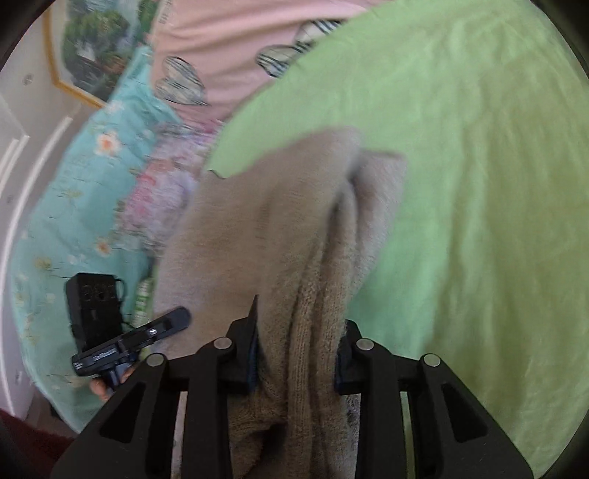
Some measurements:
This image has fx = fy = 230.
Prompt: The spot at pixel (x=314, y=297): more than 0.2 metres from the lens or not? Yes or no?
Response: No

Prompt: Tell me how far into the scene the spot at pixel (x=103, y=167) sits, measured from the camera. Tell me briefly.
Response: 0.495 metres or so.

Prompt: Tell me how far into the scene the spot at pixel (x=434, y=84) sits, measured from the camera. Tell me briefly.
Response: Around 0.133 metres.

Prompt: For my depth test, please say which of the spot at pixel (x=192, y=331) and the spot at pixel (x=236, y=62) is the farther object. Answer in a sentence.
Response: My answer is the spot at pixel (x=236, y=62).

